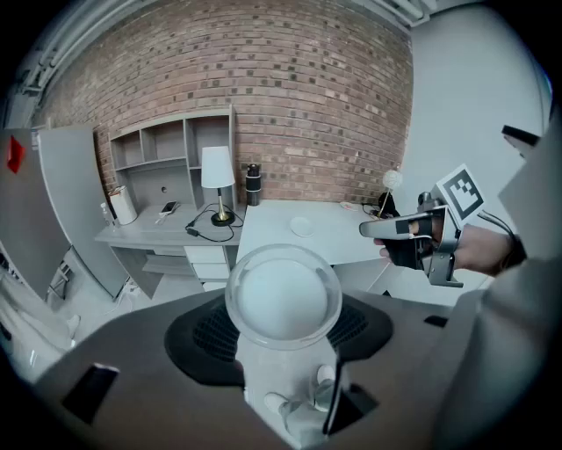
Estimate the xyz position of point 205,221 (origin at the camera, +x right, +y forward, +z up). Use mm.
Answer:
(-403, 663, 3)

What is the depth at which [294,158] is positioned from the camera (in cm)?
81.7

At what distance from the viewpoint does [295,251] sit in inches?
3.16

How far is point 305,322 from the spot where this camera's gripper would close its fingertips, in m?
0.051

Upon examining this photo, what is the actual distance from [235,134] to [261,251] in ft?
2.827

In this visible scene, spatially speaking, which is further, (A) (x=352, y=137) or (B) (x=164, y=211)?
(A) (x=352, y=137)

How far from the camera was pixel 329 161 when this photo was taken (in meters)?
0.851

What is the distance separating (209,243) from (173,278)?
1.008 metres

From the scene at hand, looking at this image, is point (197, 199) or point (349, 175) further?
point (349, 175)

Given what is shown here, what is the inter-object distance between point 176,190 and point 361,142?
4.472 feet

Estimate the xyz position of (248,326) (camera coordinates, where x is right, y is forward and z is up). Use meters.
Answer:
(-0.016, 0.054, -0.051)

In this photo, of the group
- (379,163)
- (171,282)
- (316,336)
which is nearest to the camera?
(316,336)

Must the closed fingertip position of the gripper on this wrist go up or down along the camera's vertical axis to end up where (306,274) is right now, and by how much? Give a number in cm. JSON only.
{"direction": "up", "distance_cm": 2.2}

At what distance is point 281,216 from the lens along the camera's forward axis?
749 mm

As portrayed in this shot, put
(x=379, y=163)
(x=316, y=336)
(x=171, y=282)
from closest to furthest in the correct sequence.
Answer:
1. (x=316, y=336)
2. (x=379, y=163)
3. (x=171, y=282)

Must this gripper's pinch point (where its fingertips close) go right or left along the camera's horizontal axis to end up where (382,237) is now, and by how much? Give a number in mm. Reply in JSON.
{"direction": "right", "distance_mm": 147}

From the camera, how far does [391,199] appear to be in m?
0.926

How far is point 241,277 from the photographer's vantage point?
7.1 centimetres

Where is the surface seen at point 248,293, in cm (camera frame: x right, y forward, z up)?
(-1.8, 6.8, -4.0)

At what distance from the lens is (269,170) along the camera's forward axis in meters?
0.839

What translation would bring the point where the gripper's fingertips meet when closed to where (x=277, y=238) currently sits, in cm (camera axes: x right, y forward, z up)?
(-2.0, 46.9, -1.7)

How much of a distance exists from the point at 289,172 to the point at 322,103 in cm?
50.7

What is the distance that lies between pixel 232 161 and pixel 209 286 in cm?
78.5

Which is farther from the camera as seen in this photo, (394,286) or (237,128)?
(394,286)

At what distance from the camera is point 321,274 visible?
0.077 meters

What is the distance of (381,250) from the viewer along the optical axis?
0.197 metres

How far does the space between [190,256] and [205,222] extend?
0.625ft
